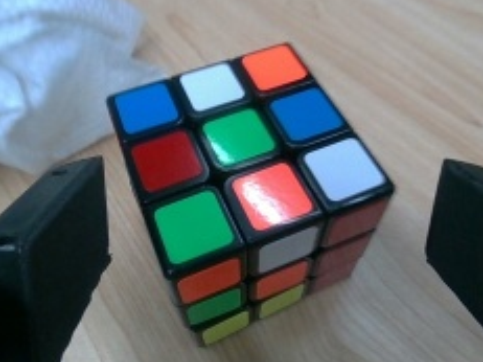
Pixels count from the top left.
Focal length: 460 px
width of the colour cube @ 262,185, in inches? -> The colour cube @ 262,185: about 1.9 in.
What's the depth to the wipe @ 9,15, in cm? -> 14.2 cm.
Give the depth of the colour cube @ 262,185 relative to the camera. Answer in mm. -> Approximately 100 mm.
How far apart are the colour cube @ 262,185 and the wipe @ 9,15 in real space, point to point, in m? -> Estimated: 0.101 m.
